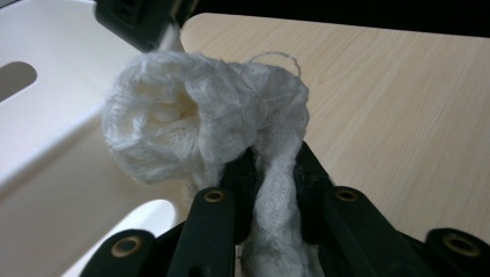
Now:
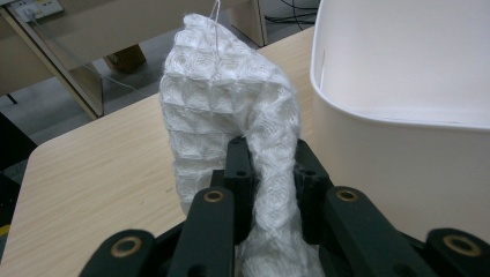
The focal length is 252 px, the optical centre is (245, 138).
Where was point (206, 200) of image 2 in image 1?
on the gripper
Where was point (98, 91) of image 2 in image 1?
out of view
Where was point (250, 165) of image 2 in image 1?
on the gripper
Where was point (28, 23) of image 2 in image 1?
out of view
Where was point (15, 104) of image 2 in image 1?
out of view
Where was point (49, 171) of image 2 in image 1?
out of view
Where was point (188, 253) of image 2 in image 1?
on the gripper
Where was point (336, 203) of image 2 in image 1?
on the gripper
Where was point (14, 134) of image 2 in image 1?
out of view
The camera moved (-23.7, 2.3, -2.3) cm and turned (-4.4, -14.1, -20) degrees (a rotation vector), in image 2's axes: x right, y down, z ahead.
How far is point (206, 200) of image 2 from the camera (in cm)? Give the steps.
Same point in image 1: it moves with the camera, so can't triangulate
Estimated depth ≈ 6.9 cm
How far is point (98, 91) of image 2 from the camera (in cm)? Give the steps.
Same point in image 1: out of view, so can't triangulate
Estimated depth ≈ 166.8 cm
